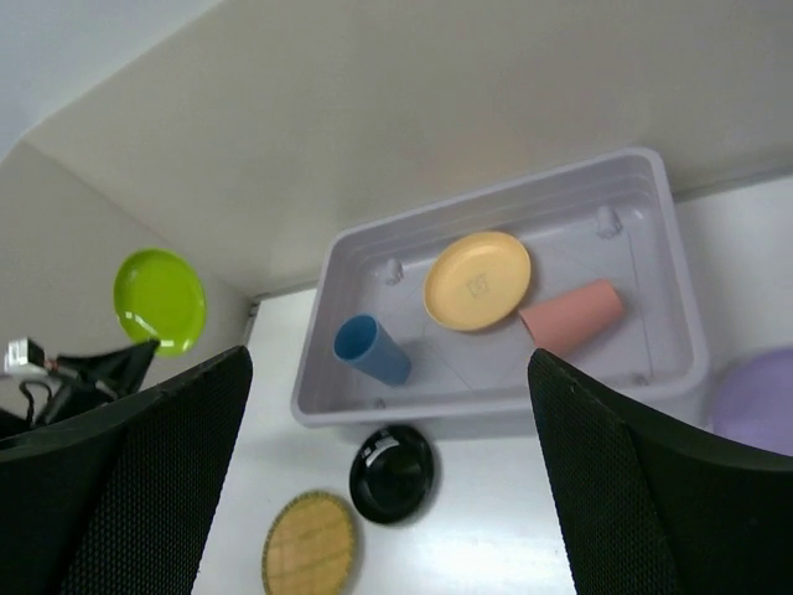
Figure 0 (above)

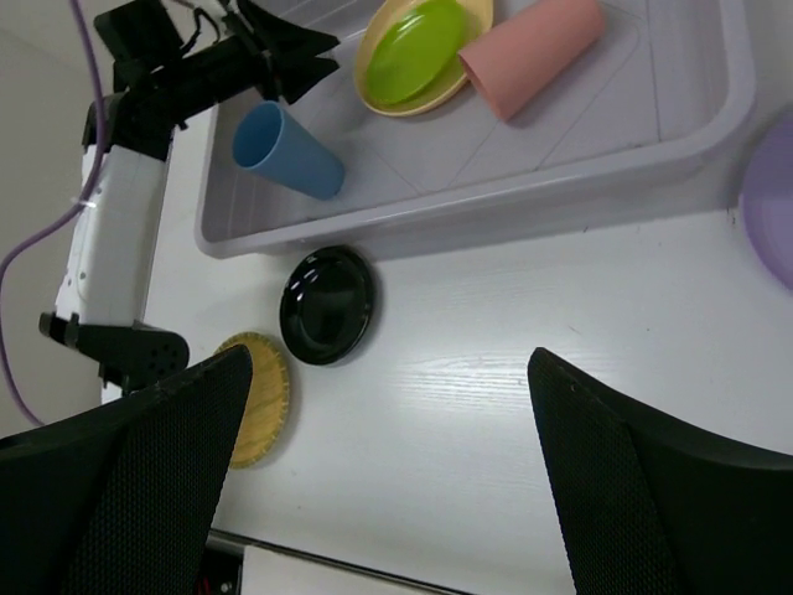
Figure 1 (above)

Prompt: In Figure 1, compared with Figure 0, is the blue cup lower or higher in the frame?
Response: Higher

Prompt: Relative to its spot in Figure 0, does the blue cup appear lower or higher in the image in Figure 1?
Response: Higher

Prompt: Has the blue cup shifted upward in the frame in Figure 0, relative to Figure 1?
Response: No

